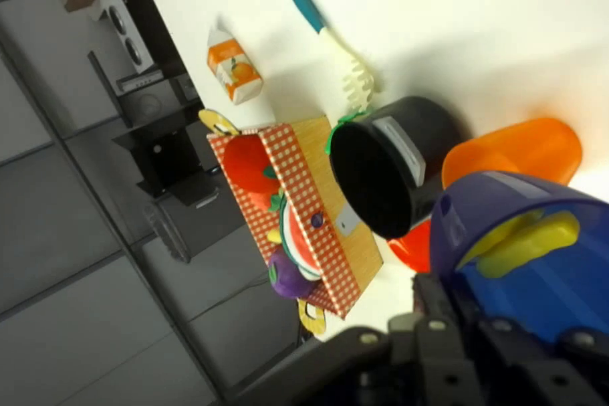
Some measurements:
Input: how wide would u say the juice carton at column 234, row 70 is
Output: Around 5.2 centimeters across.
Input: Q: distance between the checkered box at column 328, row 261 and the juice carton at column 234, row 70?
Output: approx 29.4 centimeters
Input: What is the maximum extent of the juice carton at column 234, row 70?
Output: I make the juice carton at column 234, row 70 about 10.8 centimeters.
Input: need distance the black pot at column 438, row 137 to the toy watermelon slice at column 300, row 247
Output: roughly 25.7 centimeters
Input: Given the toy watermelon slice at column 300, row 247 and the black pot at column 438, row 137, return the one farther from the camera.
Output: Looks like the toy watermelon slice.
